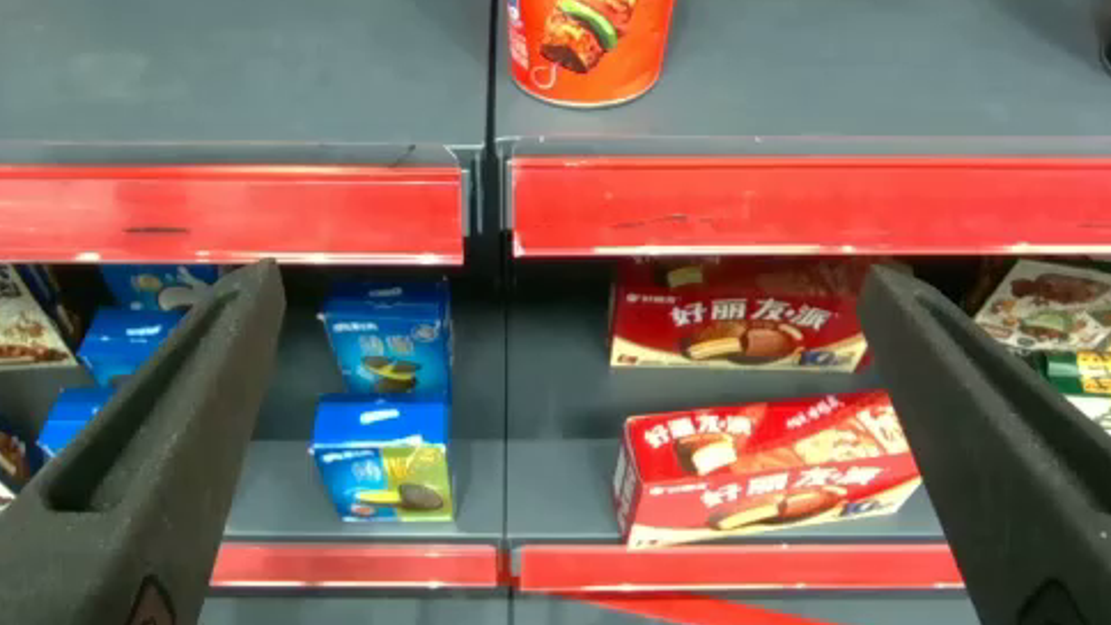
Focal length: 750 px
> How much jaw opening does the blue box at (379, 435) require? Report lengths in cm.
About 9.2 cm.
